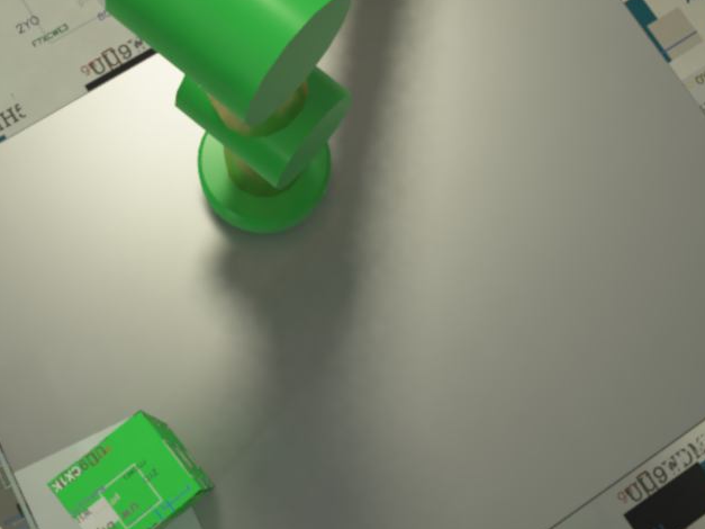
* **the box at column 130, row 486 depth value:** 69 centimetres
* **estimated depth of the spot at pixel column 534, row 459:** 91 centimetres
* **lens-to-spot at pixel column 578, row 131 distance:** 97 centimetres
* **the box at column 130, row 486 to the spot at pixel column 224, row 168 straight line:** 31 centimetres
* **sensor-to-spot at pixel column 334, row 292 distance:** 93 centimetres
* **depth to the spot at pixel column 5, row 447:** 88 centimetres
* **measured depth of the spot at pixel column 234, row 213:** 90 centimetres
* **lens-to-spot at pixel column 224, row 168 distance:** 90 centimetres
